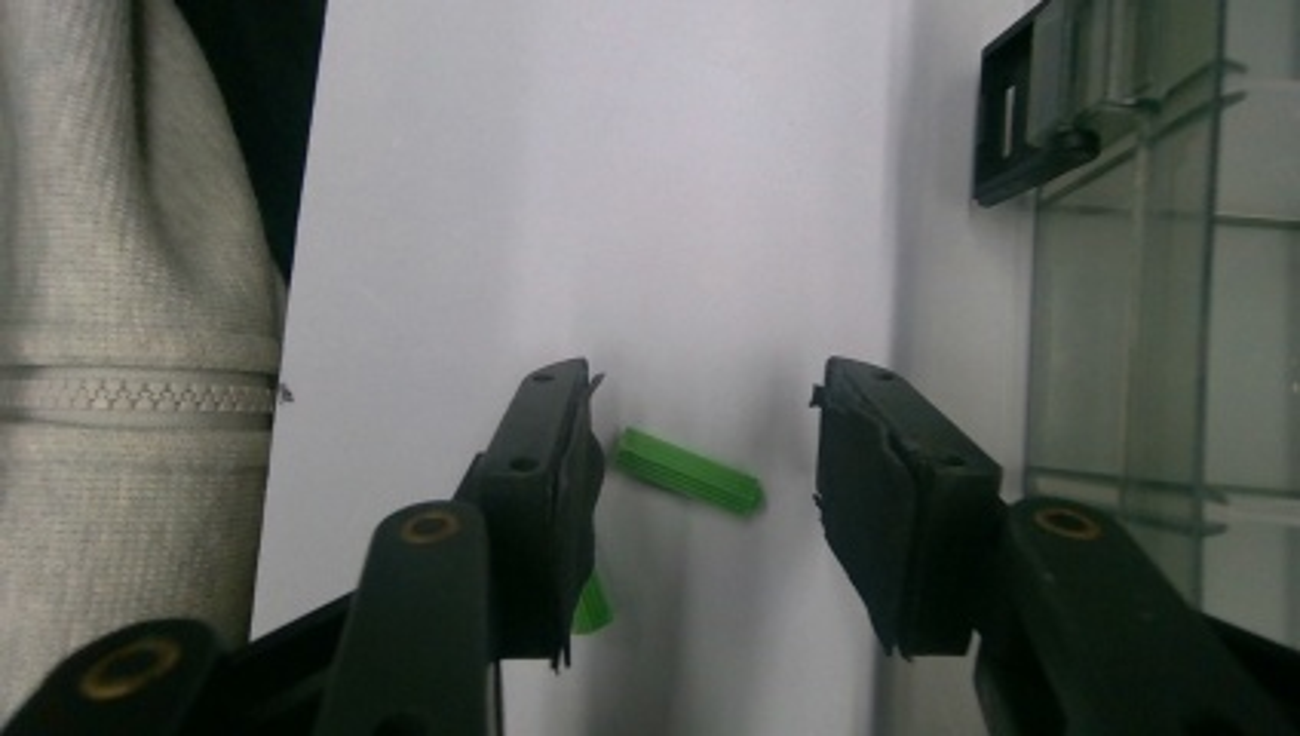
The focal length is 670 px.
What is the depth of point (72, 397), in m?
0.132
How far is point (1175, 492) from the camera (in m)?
0.075
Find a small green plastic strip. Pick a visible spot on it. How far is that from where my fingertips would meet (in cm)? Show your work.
Where the fingertips would meet: at (701, 406), depth ≈ 11.2 cm
Small green plastic strip: at (660, 464), depth ≈ 11.3 cm
Ahead = object depth - fingertip depth = 11.3 - 11.2 = 0.1 cm
Right of the fingertips ≈ -0.7 cm
Down from the fingertips ≈ 1.0 cm
Straight-line distance = sqrt(ahead^2 + right^2 + down^2) = sqrt(0.1^2 + (-0.7)^2 + 1.0^2) = 1.2 cm
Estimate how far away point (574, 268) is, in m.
0.118
